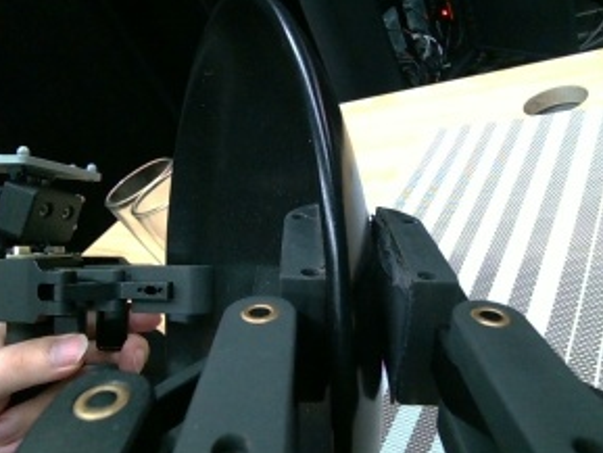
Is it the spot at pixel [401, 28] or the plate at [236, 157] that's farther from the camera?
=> spot at pixel [401, 28]
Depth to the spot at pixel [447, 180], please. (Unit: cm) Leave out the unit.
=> 36.3
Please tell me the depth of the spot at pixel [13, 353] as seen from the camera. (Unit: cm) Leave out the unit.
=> 20.7
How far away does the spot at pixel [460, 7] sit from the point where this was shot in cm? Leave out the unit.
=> 183.4
